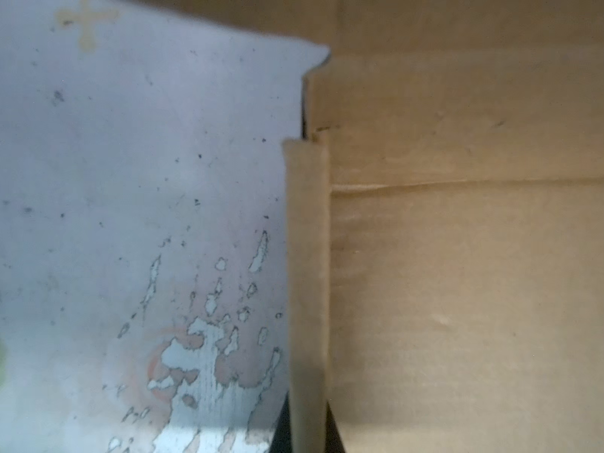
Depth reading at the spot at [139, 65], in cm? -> 10.5 cm
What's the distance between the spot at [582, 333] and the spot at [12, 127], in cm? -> 23.7 cm
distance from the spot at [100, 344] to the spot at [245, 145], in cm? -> 9.7 cm
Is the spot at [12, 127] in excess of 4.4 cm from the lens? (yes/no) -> yes
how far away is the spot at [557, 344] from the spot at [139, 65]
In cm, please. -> 19.3 cm
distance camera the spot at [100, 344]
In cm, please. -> 10.2 cm
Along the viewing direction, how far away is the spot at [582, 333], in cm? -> 9.6 cm
